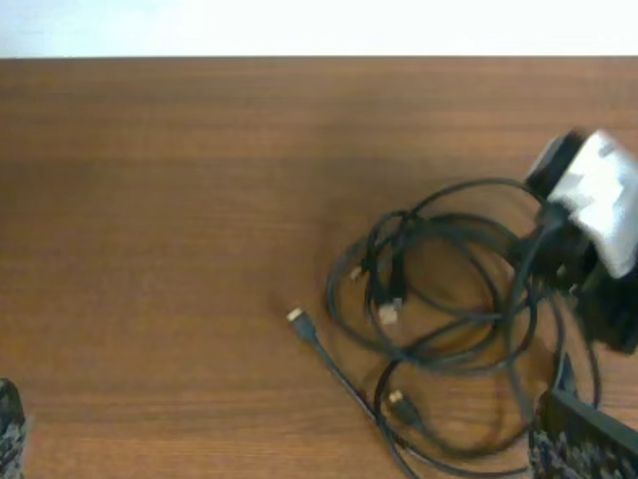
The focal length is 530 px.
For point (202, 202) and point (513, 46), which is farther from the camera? Point (513, 46)
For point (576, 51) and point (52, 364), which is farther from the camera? Point (576, 51)
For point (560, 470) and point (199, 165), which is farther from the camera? Point (199, 165)
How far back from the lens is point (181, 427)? 42.5 centimeters
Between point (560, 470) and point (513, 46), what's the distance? 62.1 centimeters
